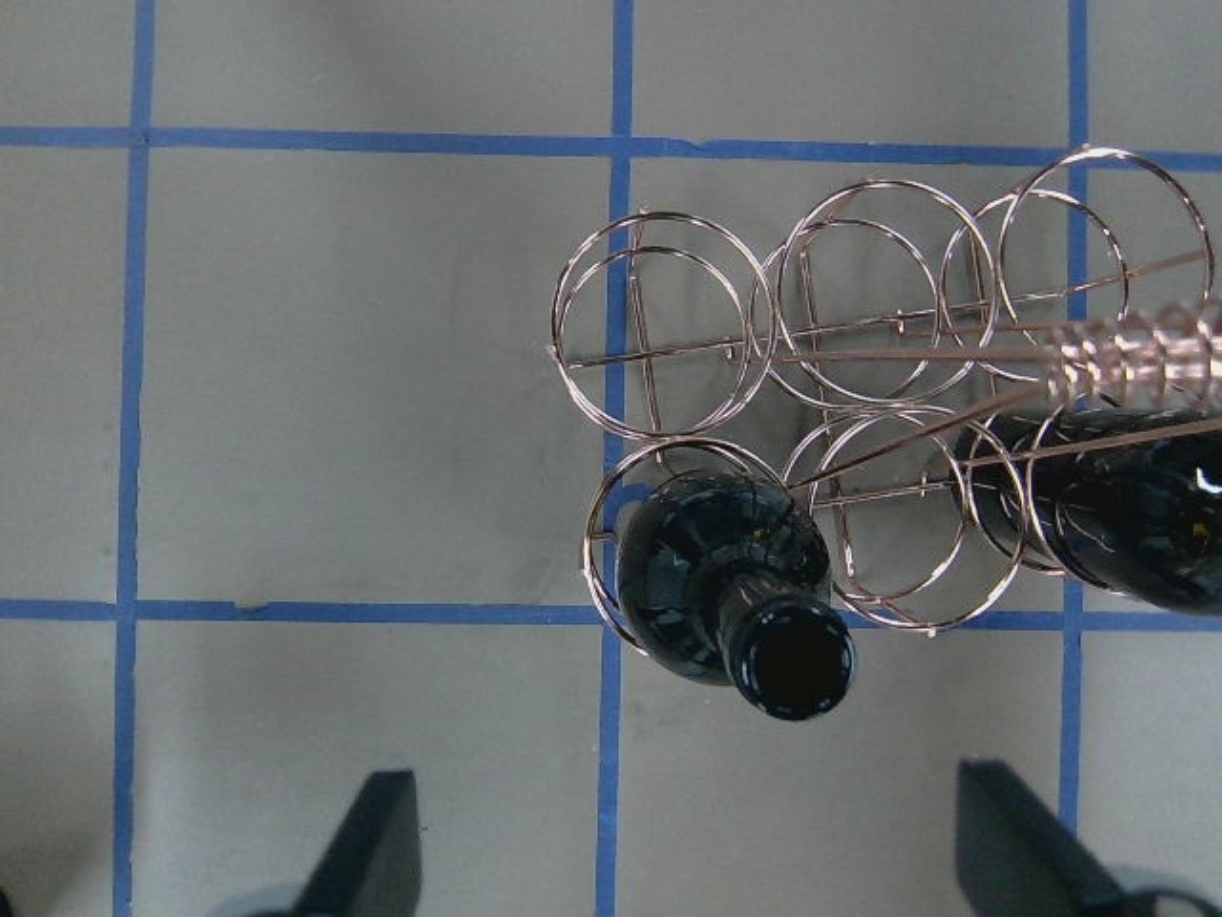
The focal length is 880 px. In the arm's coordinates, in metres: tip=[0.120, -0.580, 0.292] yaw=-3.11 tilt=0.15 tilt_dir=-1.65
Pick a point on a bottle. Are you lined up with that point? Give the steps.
Bottle: at (722, 568)
Spot straight below the gripper: (647, 658)
Error right in the image ≈ 0.020 m
Error up in the image ≈ 0.031 m
Image right, in the arm's axes = (cos(yaw), sin(yaw)) = (cos(-3.11), sin(-3.11)) = (-1.000, -0.032)
Image up, in the arm's axes = (-sin(yaw), cos(yaw)) = (0.032, -1.000)
Move = error right × image right + error up × image up = 0.020 × (-1.000, -0.032) + 0.031 × (0.032, -1.000) = (-0.019, -0.032) m
Goal = tip + move = (0.120, -0.580) + (-0.019, -0.032) = (0.101, -0.612) m
Distance to move = √((-0.019)² + (-0.032)²) = 0.037 m
Lined up (within 0.02 m)? 0.037 ≥ 0.02, so no
